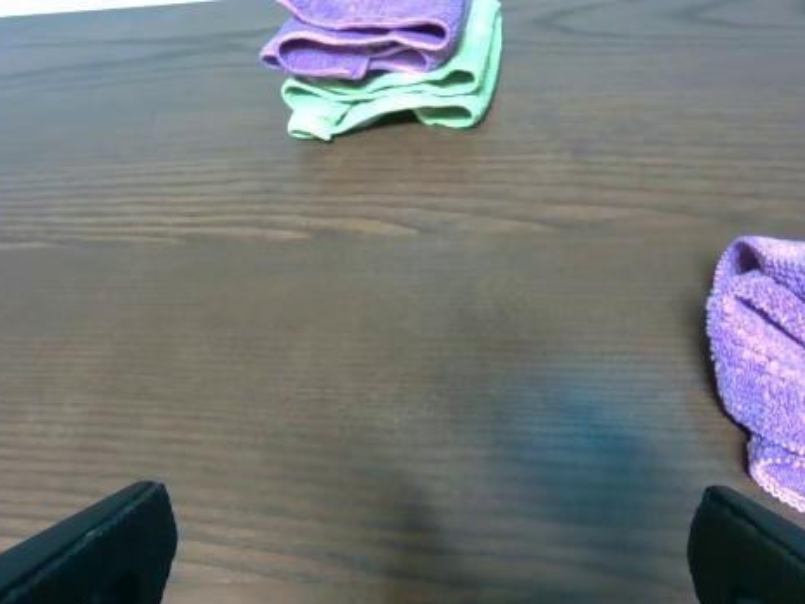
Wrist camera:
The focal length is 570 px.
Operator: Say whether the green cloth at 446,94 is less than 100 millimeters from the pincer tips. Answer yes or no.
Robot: no
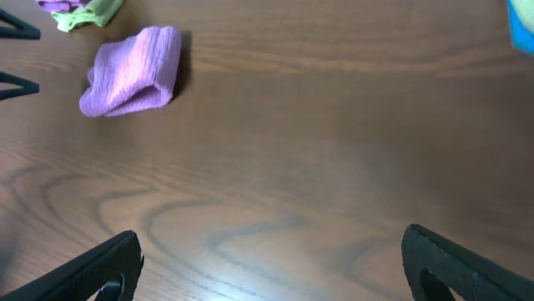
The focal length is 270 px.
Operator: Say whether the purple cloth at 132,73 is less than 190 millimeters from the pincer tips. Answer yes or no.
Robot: no
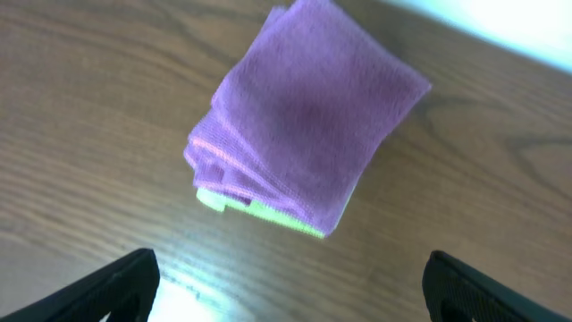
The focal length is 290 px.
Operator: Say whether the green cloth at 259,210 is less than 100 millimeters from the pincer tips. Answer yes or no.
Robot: no
